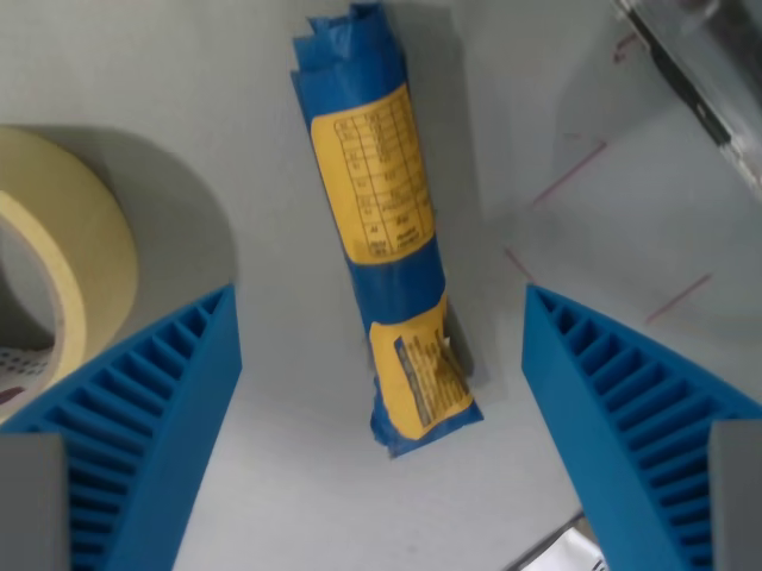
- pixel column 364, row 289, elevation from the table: 28 mm
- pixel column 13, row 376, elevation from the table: 23 mm
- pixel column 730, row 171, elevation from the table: 0 mm
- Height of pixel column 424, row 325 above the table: 31 mm
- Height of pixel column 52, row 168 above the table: 17 mm
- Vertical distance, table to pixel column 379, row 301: 31 mm
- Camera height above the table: 248 mm
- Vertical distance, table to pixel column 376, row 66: 33 mm
